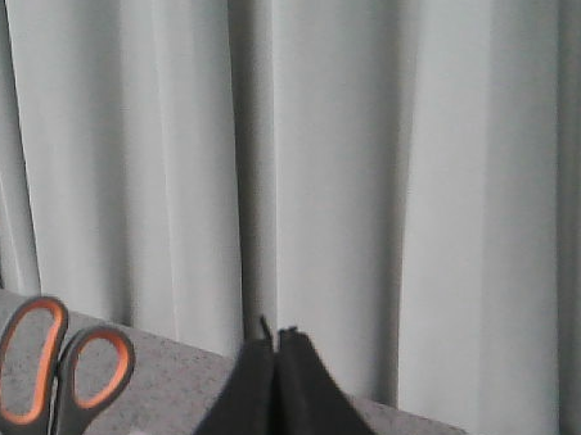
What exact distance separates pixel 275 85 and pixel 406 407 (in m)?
0.300

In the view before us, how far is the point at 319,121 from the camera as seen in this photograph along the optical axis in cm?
51.9

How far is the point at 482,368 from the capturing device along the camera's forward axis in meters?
0.500

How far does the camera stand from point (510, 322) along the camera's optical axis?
19.10 inches

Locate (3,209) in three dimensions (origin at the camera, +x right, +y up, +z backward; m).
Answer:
(-0.338, 0.009, -0.739)

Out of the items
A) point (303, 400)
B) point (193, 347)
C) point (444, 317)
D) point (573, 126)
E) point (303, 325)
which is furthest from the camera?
point (193, 347)

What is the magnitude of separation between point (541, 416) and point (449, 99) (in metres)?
0.260

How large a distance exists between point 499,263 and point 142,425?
311 millimetres

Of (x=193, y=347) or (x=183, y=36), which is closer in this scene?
(x=183, y=36)

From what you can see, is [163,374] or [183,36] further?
[163,374]

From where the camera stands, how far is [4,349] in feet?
1.075

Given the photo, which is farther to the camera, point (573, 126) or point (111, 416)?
point (111, 416)

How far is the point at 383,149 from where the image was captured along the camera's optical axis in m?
0.530

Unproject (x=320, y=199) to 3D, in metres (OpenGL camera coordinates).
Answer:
(0.026, 0.015, -0.538)

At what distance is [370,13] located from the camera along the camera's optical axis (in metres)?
0.494

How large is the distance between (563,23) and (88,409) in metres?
0.395

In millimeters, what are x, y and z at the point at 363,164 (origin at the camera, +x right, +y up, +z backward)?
(61, 44, -529)

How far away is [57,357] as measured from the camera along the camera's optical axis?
34.0 centimetres

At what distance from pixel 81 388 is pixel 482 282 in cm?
35.7

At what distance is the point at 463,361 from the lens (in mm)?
507

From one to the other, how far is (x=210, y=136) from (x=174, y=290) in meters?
0.166

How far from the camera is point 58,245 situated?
0.701 m

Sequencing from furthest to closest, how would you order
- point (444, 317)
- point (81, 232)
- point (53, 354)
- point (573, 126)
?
point (81, 232) → point (444, 317) → point (573, 126) → point (53, 354)
